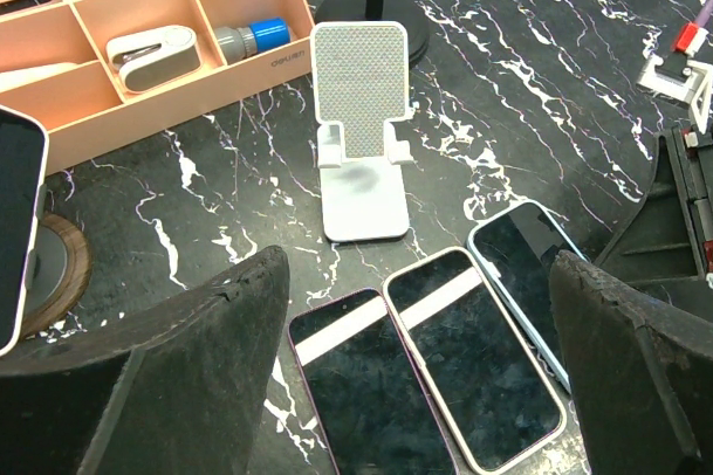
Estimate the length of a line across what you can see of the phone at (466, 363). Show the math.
Real span ≈ 7.6 cm
Edges: (428, 384), (520, 334)
Span in pixels = sqrt((520 - 428)^2 + (384 - 334)^2) = 105 px
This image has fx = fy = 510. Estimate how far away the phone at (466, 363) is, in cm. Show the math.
Depth = focal length * real span / span in pixels = 510 * 7.6 / 105 = 36.9 cm
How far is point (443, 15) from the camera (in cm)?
52.9
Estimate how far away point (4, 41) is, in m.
0.34
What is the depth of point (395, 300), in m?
0.37
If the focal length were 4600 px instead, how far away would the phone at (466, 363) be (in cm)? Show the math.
Depth = focal length * real span / span in pixels = 4600 * 7.6 / 105 = 333.0 cm
